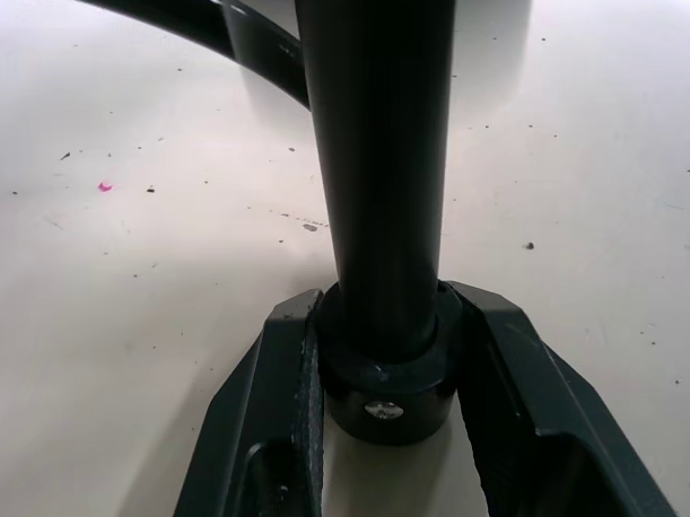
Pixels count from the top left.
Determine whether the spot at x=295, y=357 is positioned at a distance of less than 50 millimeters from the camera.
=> nope
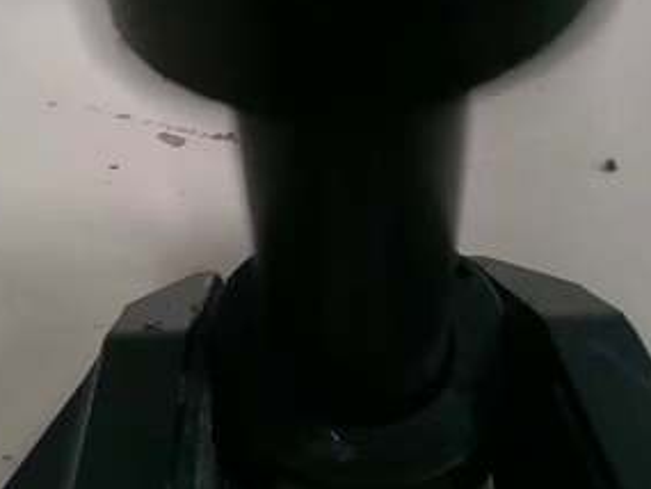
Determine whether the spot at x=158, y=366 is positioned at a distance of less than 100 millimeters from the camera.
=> yep
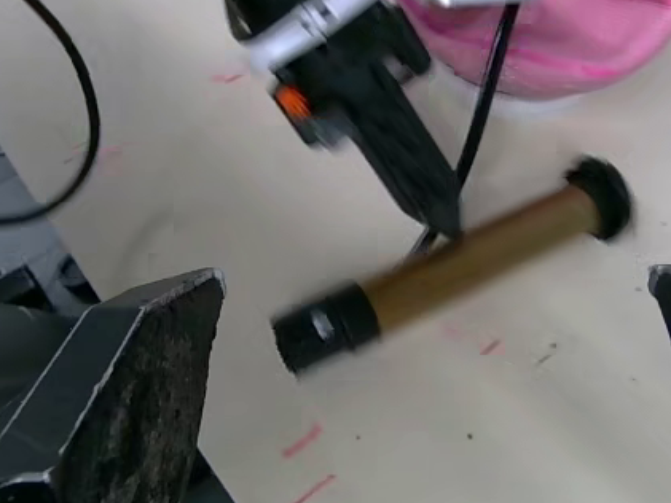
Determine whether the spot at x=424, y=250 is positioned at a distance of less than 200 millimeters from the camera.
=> nope
